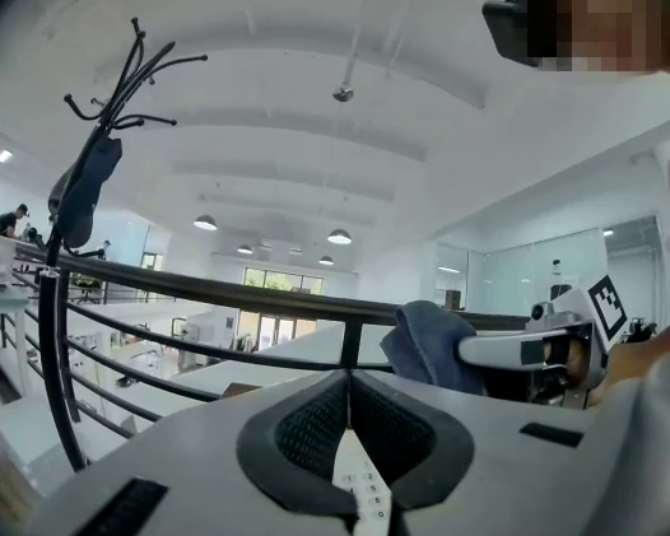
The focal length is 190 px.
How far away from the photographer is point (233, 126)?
3.210 m

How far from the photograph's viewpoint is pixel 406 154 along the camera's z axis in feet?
11.863

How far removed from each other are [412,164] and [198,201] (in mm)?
5796

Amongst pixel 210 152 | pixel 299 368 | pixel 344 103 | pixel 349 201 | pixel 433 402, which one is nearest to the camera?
pixel 433 402

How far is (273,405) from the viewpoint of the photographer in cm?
6.6

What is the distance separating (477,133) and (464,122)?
11.23 inches

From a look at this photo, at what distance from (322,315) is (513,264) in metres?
5.280

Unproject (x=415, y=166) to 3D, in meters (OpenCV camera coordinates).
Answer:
(1.748, -2.282, 3.816)

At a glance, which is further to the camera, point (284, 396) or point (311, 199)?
point (311, 199)

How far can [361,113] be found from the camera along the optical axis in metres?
2.927

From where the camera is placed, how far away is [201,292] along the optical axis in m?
0.555

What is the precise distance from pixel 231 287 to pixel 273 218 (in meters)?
5.770

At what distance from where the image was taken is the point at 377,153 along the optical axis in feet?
12.194

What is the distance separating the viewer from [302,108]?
2956 millimetres

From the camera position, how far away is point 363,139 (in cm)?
346.0

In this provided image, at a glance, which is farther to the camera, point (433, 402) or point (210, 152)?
point (210, 152)

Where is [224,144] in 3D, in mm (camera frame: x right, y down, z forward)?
(-2429, -2729, 3603)

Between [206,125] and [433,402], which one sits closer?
[433,402]

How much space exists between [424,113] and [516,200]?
6.852ft

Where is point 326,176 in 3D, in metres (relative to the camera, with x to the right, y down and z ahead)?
(-0.218, -2.247, 4.522)

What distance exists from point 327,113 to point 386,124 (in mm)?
1068

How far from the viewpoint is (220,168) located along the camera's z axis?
4.278 meters

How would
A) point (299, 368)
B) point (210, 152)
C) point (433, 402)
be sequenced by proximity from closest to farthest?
point (433, 402)
point (299, 368)
point (210, 152)
